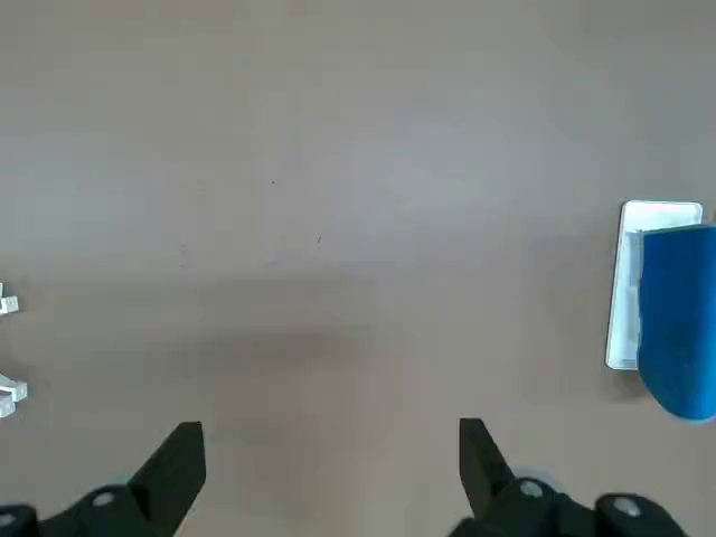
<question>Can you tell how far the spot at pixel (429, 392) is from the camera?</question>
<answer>approx. 63.1 centimetres</answer>
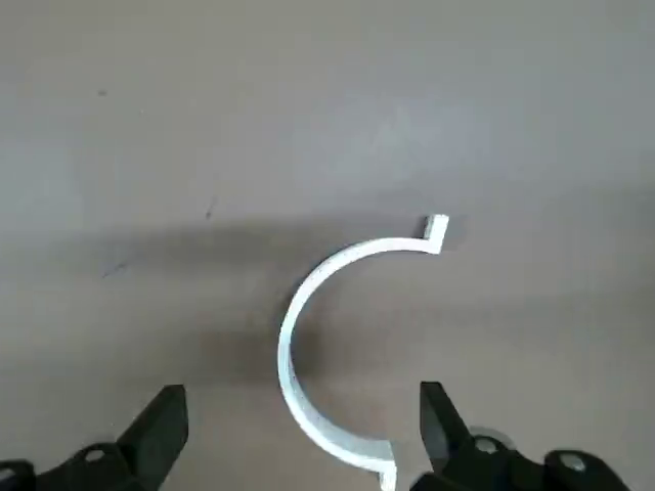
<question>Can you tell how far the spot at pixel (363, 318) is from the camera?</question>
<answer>approx. 27.0 centimetres</answer>
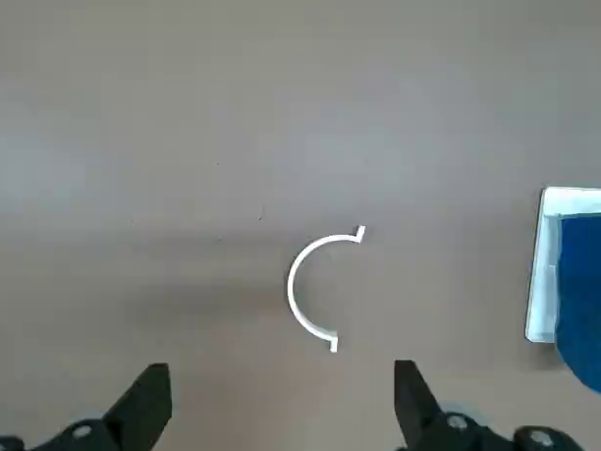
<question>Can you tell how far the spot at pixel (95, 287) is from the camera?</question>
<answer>approx. 57.8 centimetres</answer>
